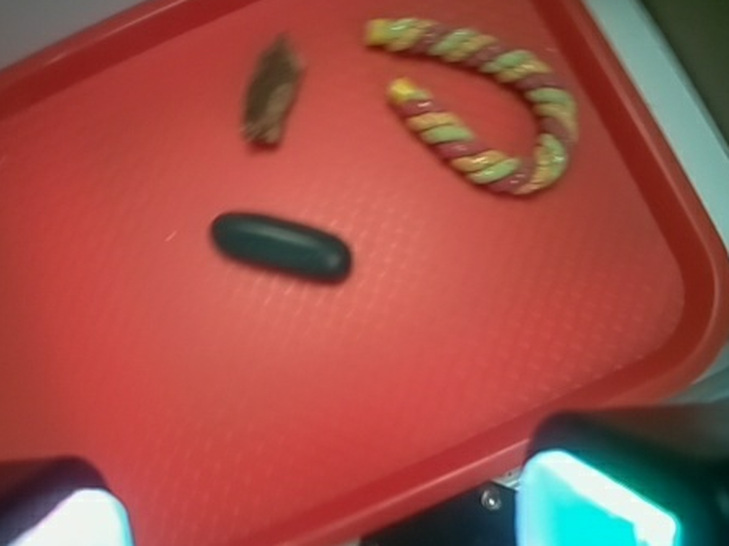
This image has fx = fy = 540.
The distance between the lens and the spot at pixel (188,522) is 25 cm.
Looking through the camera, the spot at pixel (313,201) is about 28 cm away.
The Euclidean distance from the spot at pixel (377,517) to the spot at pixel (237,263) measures 14 cm.
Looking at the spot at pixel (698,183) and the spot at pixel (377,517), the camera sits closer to the spot at pixel (377,517).
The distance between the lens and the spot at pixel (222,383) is 27 cm.
